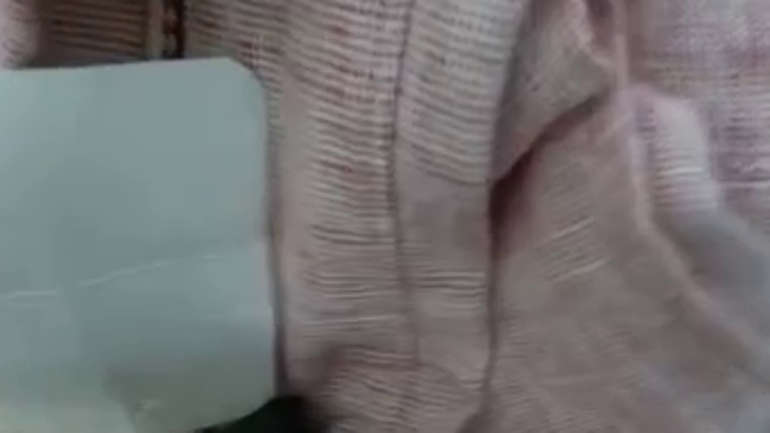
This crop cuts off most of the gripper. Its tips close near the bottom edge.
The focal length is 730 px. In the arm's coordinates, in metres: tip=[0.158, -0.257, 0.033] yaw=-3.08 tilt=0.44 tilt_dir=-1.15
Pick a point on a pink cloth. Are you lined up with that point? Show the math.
Pink cloth: pixel (576, 230)
Where the gripper would land: (512, 425)
Error right in the image ≈ 0.010 m
Error up in the image ≈ 0.025 m
Image right, in the arm's axes = (cos(yaw), sin(yaw)) = (cos(-3.08), sin(-3.08)) = (-0.998, -0.062)
Image up, in the arm's axes = (-sin(yaw), cos(yaw)) = (0.062, -0.998)
Move = error right × image right + error up × image up = 0.010 × (-0.998, -0.062) + 0.025 × (0.062, -0.998) = (-0.008, -0.026) m
Target = tip + move = (0.158, -0.257) + (-0.008, -0.026) = (0.150, -0.283) m
Distance to move = √((-0.008)² + (-0.026)²) = 0.027 m
Lined up (within 0.02 m)? 0.027 ≥ 0.02, so no
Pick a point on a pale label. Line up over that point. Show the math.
Pale label: pixel (78, 230)
Where the gripper would land: (512, 425)
Error right in the image ≈ -0.054 m
Error up in the image ≈ 0.027 m
Image right, in the arm's axes = (cos(yaw), sin(yaw)) = (cos(-3.08), sin(-3.08)) = (-0.998, -0.062)
Image up, in the arm's axes = (-sin(yaw), cos(yaw)) = (0.062, -0.998)
Move = error right × image right + error up × image up = -0.054 × (-0.998, -0.062) + 0.027 × (0.062, -0.998) = (0.056, -0.024) m
Target = tip + move = (0.158, -0.257) + (0.056, -0.024) = (0.214, -0.281) m
Distance to move = √(0.056² + (-0.024)²) = 0.061 m
Lined up before the move (within 0.02 m)? 0.061 ≥ 0.02, so no
